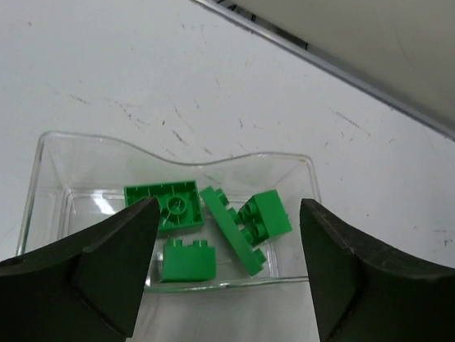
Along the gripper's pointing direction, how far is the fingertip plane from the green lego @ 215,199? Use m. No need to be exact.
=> 0.04 m
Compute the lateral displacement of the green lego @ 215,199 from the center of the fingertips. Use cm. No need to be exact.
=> 1 cm left
